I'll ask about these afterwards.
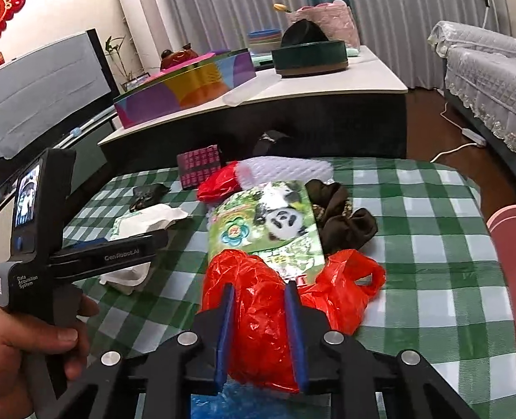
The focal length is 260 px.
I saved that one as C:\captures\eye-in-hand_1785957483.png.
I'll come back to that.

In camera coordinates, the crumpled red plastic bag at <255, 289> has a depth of 11.2 cm.
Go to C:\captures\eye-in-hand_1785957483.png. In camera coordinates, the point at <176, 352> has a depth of 6.4 cm.
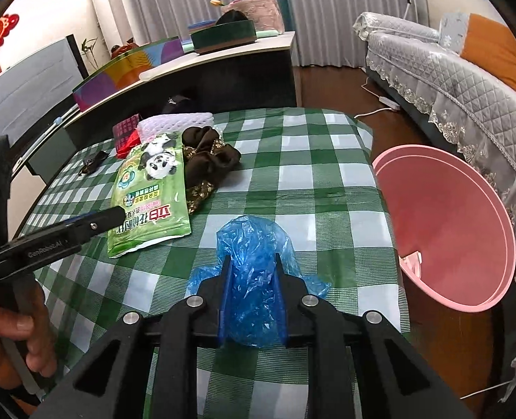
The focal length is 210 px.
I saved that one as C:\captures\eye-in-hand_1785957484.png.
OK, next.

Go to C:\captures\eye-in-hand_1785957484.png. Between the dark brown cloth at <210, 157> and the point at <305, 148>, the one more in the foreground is the dark brown cloth at <210, 157>.
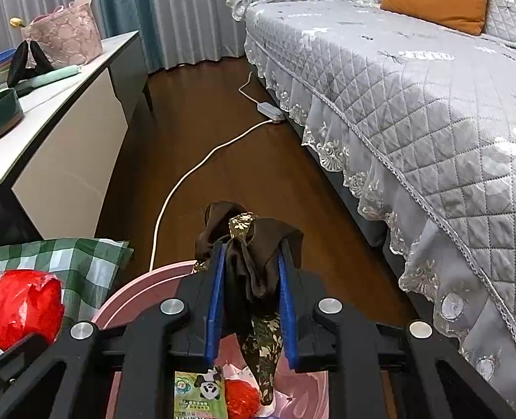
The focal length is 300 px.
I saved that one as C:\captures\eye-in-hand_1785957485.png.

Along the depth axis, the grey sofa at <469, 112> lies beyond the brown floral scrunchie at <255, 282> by 14.8 cm.
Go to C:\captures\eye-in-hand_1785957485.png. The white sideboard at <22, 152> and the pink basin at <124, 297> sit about 23.3 cm from each other.
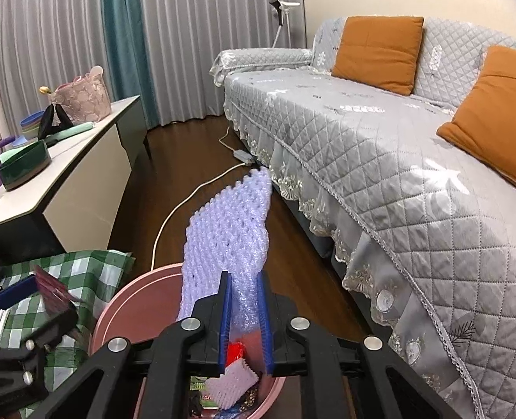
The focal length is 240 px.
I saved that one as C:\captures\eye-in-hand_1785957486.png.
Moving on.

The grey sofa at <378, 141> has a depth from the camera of 33.2 cm.
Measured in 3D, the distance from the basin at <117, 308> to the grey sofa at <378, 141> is 46.2 cm.
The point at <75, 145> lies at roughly 45.8 cm from the camera.
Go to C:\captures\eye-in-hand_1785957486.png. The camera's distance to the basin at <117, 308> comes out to 27.3 cm.
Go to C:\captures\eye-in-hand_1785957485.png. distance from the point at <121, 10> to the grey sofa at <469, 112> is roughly 200.9 cm
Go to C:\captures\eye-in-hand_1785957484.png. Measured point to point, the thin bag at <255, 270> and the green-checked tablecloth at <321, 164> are 13.3 cm apart.
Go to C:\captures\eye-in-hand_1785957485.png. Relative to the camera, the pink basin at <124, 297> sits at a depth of 29.9 cm.
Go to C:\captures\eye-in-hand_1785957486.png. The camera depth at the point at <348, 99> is 57.1 cm.
